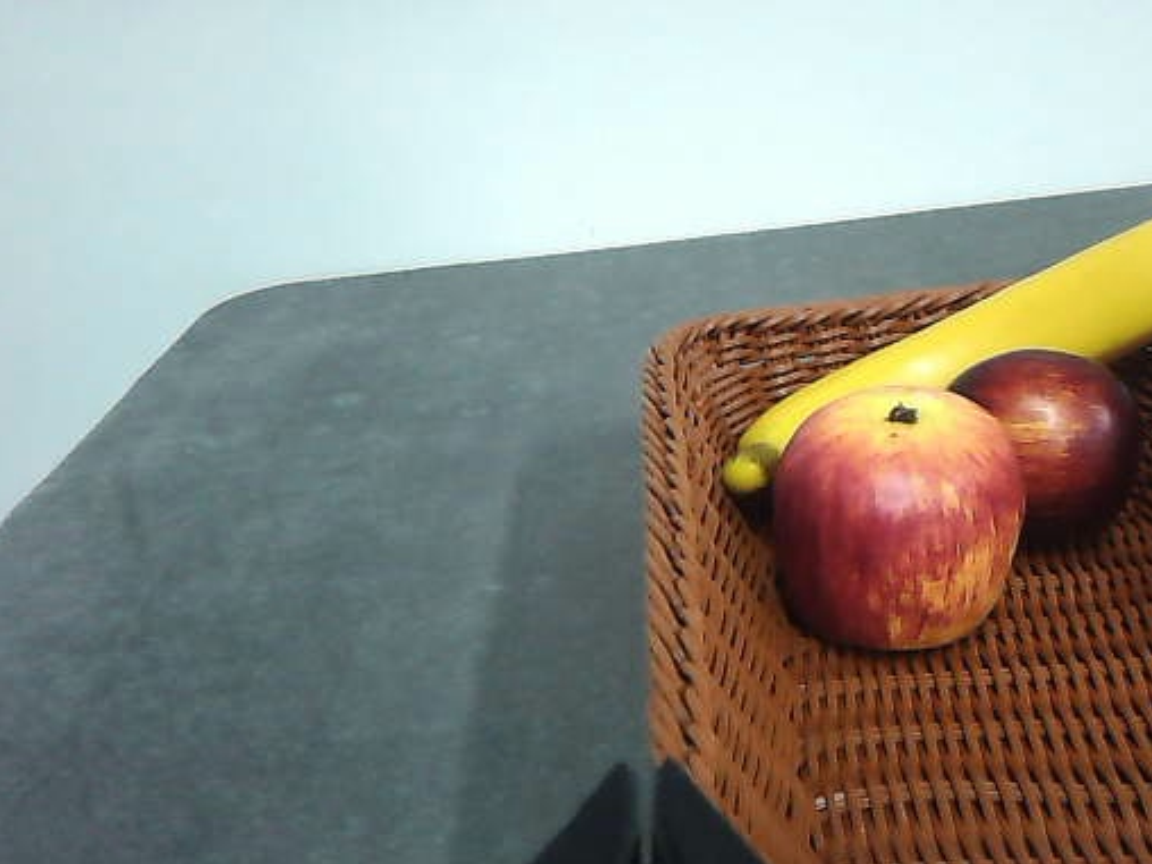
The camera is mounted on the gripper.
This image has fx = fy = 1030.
Should a rope on the banana at (1146, 282) be pulled leftwards to centre it in the frame?
yes
Suppose the robot spins its wrist half a turn around the camera's viewing axis. Would the banana at (1146, 282) then appear right or left of the red apple at (899, 486)?
left
If the picture were mirrored top-to-bottom, would the banana at (1146, 282) then sit nearer the bottom edge than the red apple at (899, 486)?
yes
